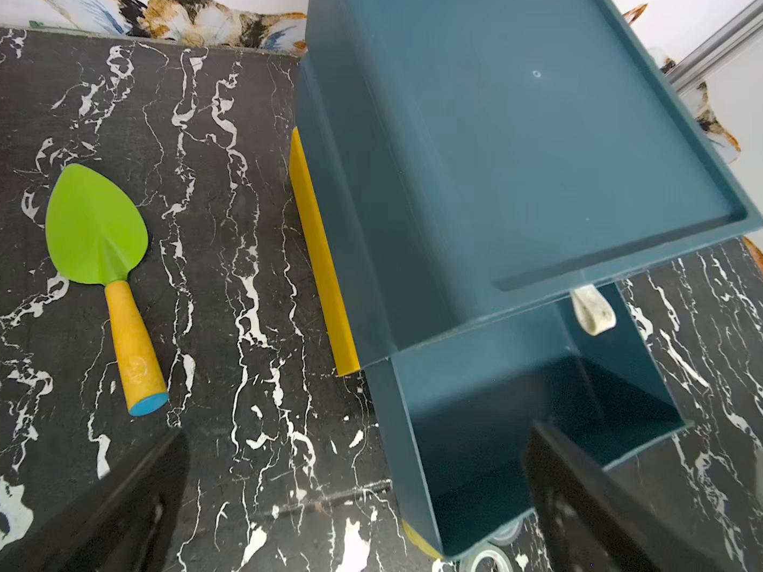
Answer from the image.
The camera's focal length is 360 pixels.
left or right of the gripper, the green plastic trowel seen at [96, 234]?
left
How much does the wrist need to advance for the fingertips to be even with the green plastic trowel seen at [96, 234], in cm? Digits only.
21.6
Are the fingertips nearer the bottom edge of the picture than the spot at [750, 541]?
no
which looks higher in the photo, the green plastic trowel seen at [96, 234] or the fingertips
the green plastic trowel seen at [96, 234]
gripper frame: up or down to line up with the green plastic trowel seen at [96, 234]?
down
